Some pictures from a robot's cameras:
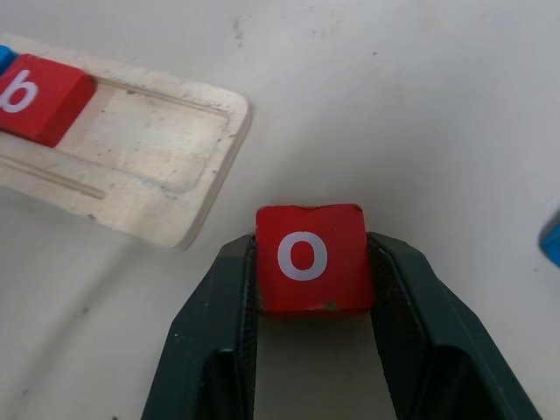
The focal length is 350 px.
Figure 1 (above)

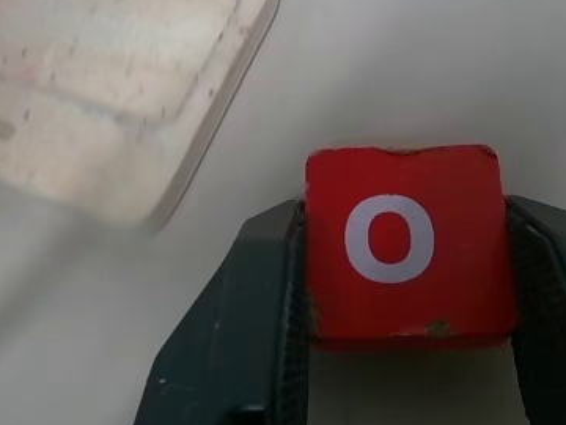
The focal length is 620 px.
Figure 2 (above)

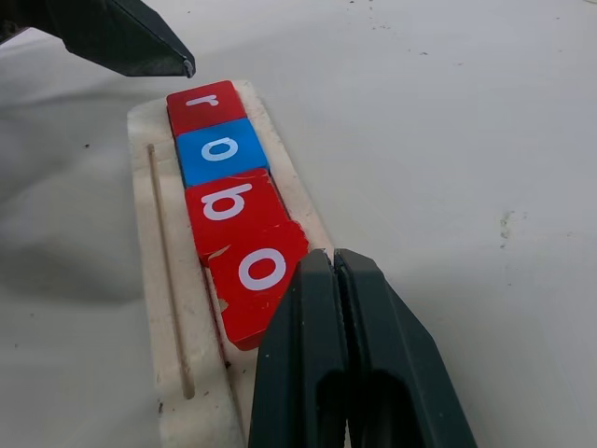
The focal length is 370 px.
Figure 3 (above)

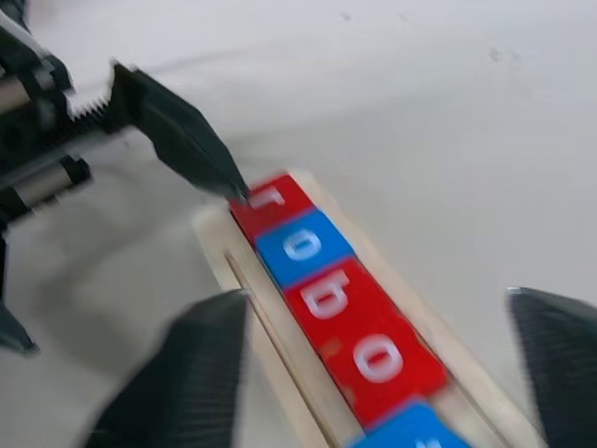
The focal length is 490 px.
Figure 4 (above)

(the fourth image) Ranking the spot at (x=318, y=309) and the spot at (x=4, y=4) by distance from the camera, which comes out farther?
spot at (x=4, y=4)

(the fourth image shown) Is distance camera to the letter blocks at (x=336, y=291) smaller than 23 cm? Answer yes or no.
Yes

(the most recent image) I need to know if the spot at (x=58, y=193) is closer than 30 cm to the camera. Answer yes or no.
Yes

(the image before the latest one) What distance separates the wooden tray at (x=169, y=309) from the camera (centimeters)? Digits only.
11.5

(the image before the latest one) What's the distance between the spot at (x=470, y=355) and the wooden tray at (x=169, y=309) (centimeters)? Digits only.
8.9

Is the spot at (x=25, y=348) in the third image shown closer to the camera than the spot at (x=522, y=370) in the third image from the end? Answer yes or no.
No

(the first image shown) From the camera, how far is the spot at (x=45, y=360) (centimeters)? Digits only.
9.7

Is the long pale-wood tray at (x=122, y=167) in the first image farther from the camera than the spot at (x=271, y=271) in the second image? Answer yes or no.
Yes

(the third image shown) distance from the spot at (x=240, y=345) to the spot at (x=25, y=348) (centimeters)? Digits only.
6.9

